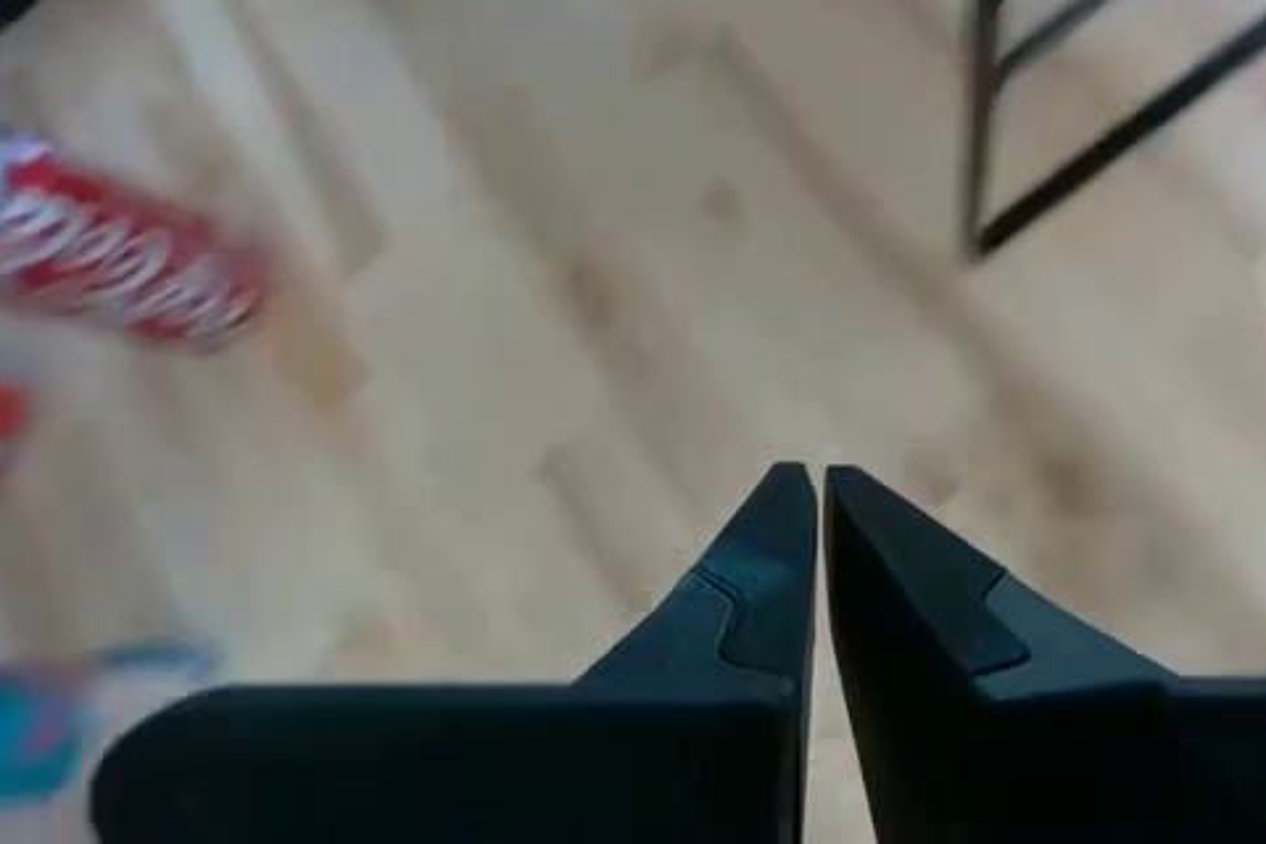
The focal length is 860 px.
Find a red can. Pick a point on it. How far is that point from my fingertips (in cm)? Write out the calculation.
Where the fingertips would meet: at (835, 507), depth ≈ 10.9 cm
Red can: at (46, 238), depth ≈ 30.4 cm
Forward = object depth - fingertip depth = 30.4 - 10.9 = 19.5 cm
Right of the fingertips ≈ -26.4 cm
Down from the fingertips ≈ -6.2 cm
Distance = √(forward² + right² + down²) = √(19.5² + (-26.4)² + (-6.2)²) = 33.4 cm
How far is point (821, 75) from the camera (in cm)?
36.6
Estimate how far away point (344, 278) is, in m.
0.399
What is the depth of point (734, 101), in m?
0.373
